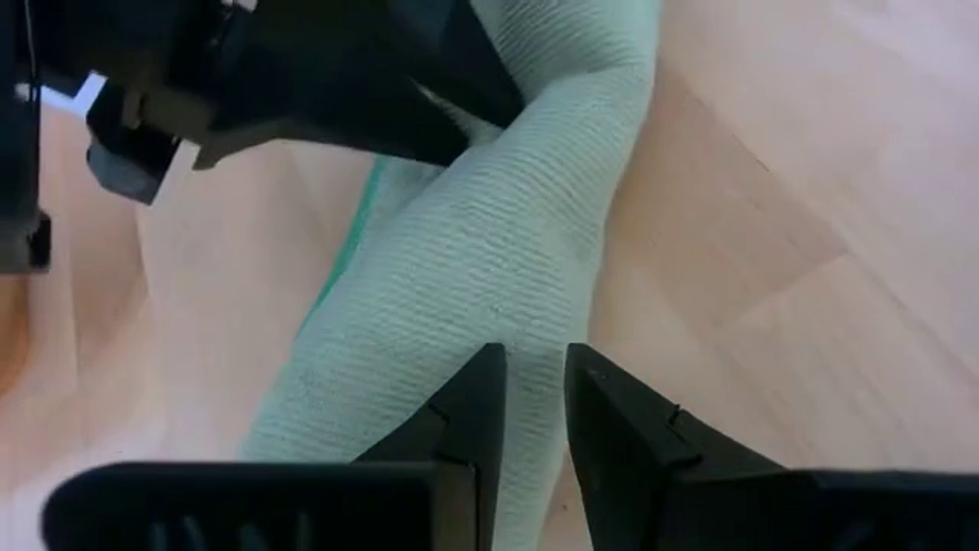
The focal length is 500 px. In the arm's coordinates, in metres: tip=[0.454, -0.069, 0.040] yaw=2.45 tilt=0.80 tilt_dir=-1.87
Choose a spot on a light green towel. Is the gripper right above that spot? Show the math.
Light green towel: pixel (467, 273)
Spot straight below the gripper: (555, 377)
Gap right in the picture ≈ -0.017 m
Gap up in the picture ≈ 0.024 m
Picture right, in the arm's axes = (cos(yaw), sin(yaw)) = (cos(2.45), sin(2.45)) = (-0.770, 0.638)
Picture up, in the arm's axes = (-sin(yaw), cos(yaw)) = (-0.638, -0.770)
Move = gap right × picture right + gap up × picture up = -0.017 × (-0.770, 0.638) + 0.024 × (-0.638, -0.770) = (-0.002, -0.029) m
New position = tip + move = (0.454, -0.069) + (-0.002, -0.029) = (0.452, -0.098) m
Distance to move = √((-0.002)² + (-0.029)²) = 0.029 m
Lined up (within 0.02 m)? 0.029 ≥ 0.02, so no
